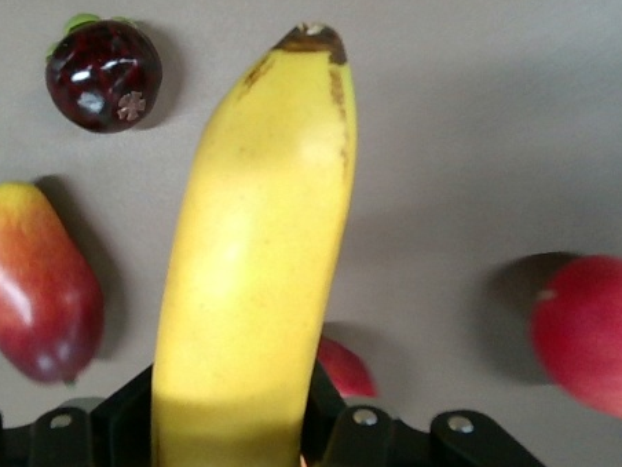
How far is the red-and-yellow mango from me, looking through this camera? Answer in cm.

29.2

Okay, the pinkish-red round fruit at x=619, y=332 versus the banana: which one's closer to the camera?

banana

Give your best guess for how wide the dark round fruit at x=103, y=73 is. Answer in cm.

5.9

